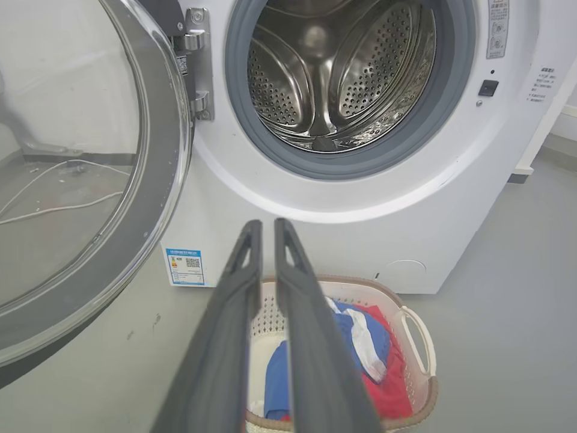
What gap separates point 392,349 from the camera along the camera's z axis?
491 millimetres

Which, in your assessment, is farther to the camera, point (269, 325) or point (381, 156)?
point (269, 325)

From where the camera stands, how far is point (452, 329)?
2.170 ft

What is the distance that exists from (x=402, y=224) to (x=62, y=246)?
0.513 meters

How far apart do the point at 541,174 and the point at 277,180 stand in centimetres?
141.3

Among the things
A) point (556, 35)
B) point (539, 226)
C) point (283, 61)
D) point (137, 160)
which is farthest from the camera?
point (539, 226)

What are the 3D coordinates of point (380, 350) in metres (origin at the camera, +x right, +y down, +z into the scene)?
(0.133, 0.196, 0.432)

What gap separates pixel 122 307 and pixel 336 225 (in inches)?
19.52

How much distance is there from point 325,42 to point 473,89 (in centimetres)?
41.7

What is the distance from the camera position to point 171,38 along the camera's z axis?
324mm

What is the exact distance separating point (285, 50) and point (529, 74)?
514 millimetres

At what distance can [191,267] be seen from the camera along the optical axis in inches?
24.20

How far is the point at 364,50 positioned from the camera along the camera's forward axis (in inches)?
27.50

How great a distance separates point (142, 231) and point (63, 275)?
8.4 centimetres

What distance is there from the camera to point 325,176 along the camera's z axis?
19.87 inches

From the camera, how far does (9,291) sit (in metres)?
0.242

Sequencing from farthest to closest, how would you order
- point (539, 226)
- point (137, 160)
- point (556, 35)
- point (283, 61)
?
point (539, 226), point (283, 61), point (556, 35), point (137, 160)

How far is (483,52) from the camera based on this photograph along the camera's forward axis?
0.391m

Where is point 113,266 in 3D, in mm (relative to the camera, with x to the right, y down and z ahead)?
(-184, 53, 302)

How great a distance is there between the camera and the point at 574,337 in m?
0.664

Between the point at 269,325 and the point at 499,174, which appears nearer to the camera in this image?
the point at 499,174

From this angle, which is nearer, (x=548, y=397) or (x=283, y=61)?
(x=548, y=397)

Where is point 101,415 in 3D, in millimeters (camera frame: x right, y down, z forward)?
(-310, 332, 473)
